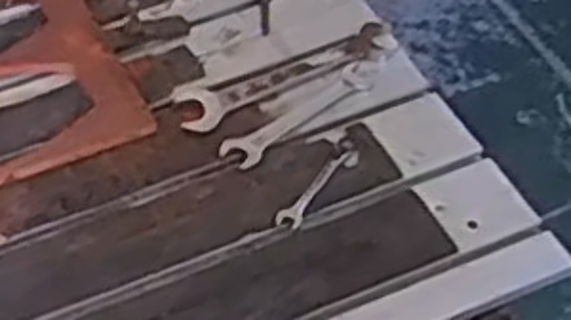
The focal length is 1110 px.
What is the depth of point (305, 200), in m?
1.081
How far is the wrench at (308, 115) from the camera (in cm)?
114.1
